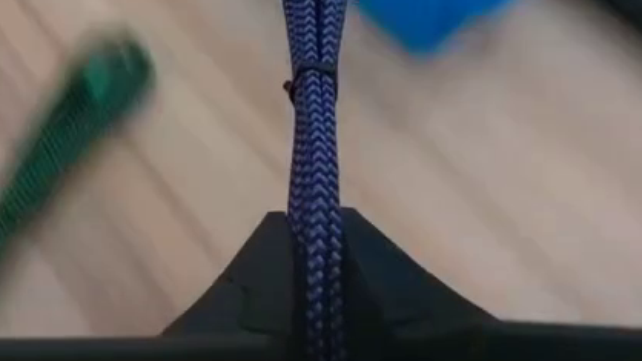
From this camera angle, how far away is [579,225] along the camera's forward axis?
0.23 meters

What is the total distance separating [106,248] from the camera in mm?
182

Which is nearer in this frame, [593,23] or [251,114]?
[251,114]

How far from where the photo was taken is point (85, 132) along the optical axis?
7.23 inches

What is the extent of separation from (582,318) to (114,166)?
0.19 meters

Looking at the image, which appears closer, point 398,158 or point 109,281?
point 109,281

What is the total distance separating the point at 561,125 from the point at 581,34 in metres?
0.06

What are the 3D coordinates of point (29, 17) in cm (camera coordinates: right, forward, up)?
(-13.4, 20.9, 7.5)

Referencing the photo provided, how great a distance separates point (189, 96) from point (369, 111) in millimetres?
80

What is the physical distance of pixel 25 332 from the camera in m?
0.17

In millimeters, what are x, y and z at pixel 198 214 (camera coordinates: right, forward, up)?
(-49, 194, -13)

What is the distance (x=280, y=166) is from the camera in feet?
0.68

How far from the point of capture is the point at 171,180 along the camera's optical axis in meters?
0.20

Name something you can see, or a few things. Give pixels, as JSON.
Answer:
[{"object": "purple braided cable", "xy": [315, 99]}]

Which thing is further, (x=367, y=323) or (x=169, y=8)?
(x=169, y=8)

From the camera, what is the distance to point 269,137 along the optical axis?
0.694ft

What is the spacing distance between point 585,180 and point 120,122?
0.20 meters

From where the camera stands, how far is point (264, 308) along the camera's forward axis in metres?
0.07
